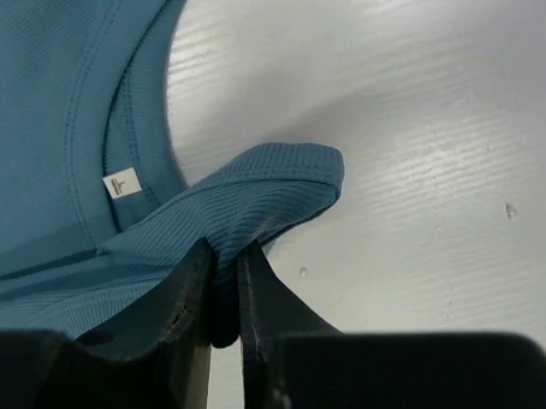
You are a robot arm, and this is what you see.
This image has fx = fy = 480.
### Work out how far point (4,41) is from point (312,260). Measure in cm. Roughly is fine. Format: JSON
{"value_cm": 17}

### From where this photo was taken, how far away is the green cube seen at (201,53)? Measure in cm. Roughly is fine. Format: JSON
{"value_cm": null}

### What's the depth to point (351,43)? Measure in cm. Roughly is fine. Format: JSON
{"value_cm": 19}

### Range to the tiny white label seen at (119,184)? Measure in cm. Roughly is fine. Format: JSON
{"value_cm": 21}

